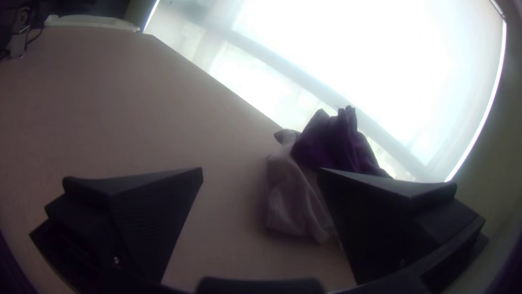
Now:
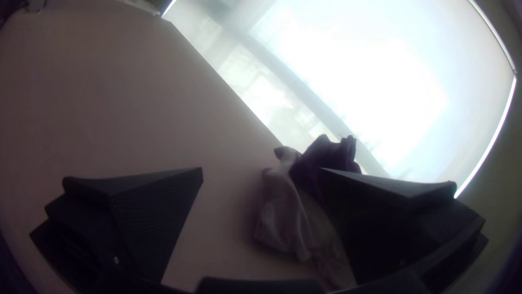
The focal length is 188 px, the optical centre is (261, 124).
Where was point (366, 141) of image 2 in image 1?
[369, 113]
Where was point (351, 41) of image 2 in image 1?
[333, 15]
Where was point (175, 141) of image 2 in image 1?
[173, 145]
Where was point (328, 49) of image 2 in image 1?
[312, 27]
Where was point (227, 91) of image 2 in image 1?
[220, 88]
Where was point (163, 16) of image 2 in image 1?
[144, 31]
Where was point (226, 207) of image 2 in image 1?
[233, 200]
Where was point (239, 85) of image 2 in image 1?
[232, 81]
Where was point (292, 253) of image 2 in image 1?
[310, 237]
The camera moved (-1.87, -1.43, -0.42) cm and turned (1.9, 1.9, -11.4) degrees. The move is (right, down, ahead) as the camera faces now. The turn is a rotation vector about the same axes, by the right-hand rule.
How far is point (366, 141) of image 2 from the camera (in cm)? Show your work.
Same point in image 1: (369, 113)
Lens distortion: too large to triangulate
Depth by eye: about 63.4 cm
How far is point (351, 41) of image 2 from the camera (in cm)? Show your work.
Same point in image 1: (333, 15)
Lens distortion: too large to triangulate
Depth by eye: about 63.0 cm
